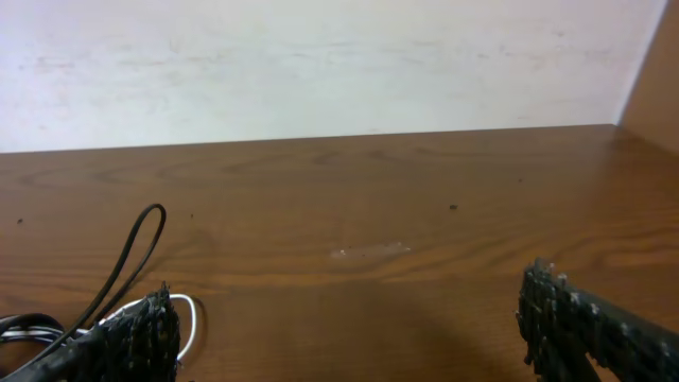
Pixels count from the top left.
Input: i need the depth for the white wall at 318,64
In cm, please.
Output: 55.1
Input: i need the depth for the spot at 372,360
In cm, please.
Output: 25.8
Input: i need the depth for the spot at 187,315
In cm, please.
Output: 29.5
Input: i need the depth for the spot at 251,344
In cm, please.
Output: 27.1
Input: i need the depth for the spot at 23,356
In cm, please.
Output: 26.5
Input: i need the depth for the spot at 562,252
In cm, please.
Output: 35.3
